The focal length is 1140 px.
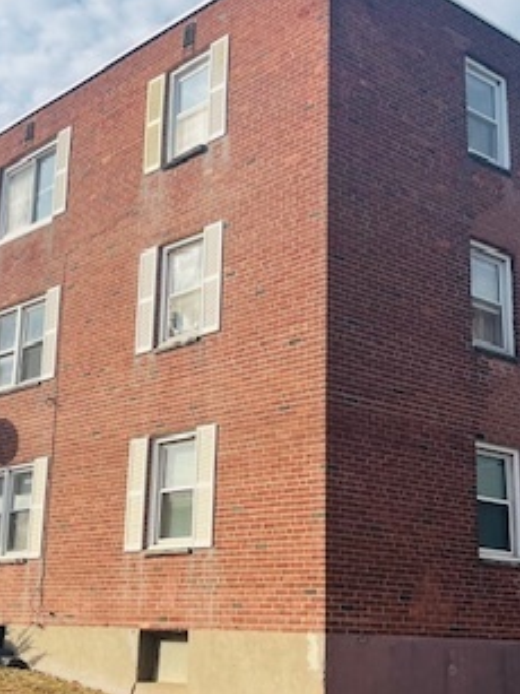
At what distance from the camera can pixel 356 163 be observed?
47.1ft

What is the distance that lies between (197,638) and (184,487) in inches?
82.2

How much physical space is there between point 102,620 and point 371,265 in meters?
5.97

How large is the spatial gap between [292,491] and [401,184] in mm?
4464

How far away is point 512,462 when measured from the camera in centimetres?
1529

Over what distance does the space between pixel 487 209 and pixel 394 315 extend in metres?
2.92

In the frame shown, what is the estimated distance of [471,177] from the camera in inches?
632

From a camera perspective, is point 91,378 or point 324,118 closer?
point 324,118

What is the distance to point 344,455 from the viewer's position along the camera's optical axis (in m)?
12.9

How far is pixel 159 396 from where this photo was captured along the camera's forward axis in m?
15.5

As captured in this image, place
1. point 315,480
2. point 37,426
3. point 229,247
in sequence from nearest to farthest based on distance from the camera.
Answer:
point 315,480 → point 229,247 → point 37,426

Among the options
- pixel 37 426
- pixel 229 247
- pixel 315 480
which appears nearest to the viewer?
pixel 315 480

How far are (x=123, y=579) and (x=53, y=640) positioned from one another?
72.8 inches

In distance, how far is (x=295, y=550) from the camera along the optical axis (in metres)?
12.7

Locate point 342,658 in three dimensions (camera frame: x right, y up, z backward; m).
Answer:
(0.87, -3.30, -12.18)

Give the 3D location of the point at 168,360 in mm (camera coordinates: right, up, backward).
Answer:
(-1246, -182, -15495)

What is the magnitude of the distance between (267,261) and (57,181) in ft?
20.2

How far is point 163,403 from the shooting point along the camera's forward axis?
1535cm

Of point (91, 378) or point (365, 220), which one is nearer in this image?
point (365, 220)

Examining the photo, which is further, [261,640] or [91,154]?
[91,154]

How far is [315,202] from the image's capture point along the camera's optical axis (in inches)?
550

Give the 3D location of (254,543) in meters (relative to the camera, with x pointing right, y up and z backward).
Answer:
(-0.07, -2.28, -13.30)

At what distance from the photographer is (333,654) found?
12.1m
